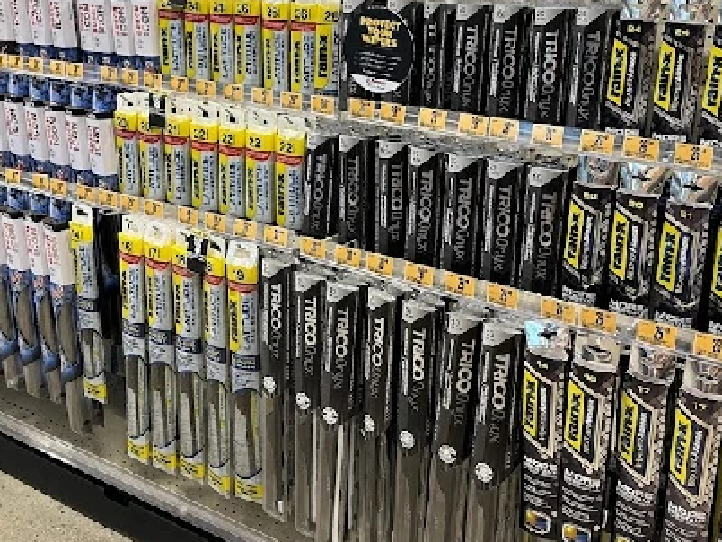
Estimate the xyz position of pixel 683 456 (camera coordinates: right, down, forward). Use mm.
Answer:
(686, 392, 1880)

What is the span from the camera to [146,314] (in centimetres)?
274

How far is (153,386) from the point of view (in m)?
2.80

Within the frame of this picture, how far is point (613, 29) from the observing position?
1816 mm

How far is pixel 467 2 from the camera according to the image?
1969 millimetres

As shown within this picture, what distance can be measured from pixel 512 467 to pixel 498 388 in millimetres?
237

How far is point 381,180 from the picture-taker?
2.19 meters

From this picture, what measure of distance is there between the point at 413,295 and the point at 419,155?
365 millimetres

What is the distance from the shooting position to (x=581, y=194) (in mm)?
1900

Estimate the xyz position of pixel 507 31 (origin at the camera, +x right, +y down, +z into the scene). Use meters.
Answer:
(0.34, -0.55, 1.91)

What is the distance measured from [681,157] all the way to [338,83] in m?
0.91

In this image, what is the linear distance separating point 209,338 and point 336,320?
512 millimetres

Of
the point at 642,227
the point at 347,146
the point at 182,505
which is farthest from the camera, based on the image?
the point at 182,505

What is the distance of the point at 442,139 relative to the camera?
2.20 metres

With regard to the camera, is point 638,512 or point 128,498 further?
point 128,498

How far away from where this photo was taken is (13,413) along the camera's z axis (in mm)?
3266

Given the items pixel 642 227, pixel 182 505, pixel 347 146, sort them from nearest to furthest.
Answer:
pixel 642 227 < pixel 347 146 < pixel 182 505

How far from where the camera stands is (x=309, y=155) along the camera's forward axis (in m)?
2.32

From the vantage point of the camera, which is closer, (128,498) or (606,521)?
(606,521)

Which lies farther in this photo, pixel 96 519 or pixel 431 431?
pixel 96 519

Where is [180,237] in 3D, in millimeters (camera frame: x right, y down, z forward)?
(-556, -104, 2608)

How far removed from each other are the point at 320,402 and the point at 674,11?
4.51 feet

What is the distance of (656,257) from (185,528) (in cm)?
174
